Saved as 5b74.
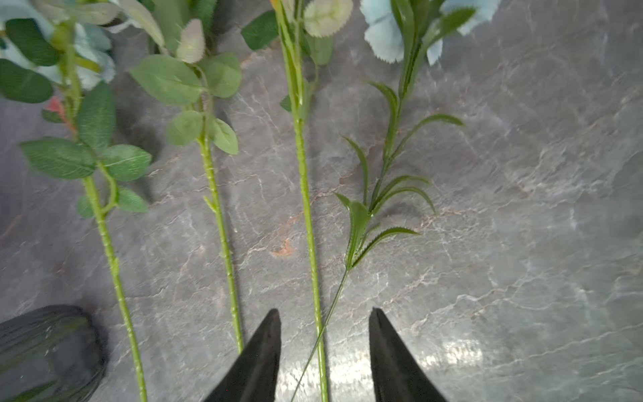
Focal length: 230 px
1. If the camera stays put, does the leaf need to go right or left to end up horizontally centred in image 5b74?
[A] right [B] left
[A] right
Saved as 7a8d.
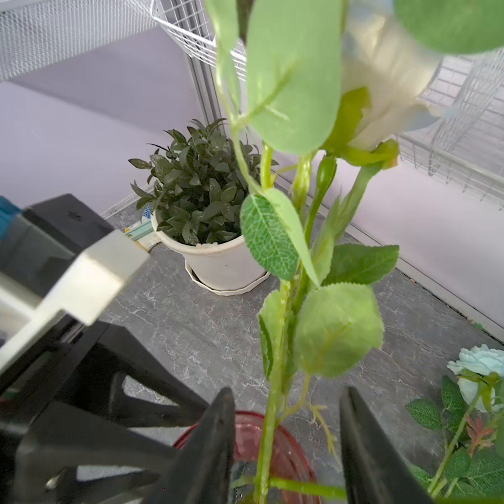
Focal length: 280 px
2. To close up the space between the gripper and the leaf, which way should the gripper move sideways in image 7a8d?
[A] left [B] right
[B] right
